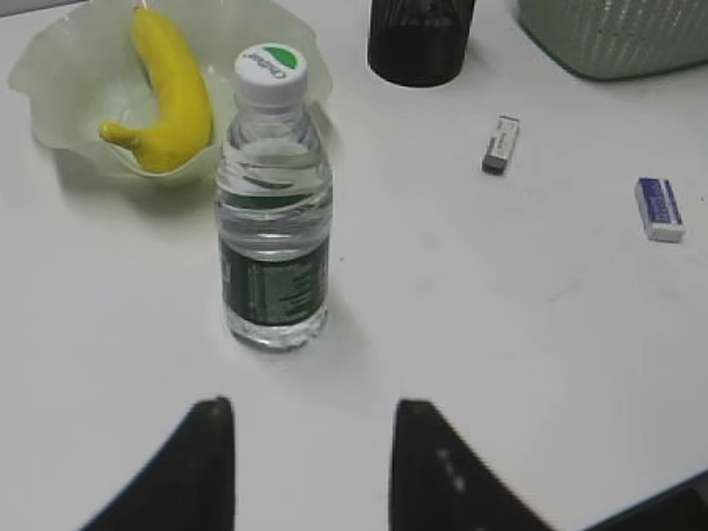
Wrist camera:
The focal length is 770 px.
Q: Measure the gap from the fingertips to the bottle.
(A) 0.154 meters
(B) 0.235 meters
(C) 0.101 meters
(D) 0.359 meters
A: B
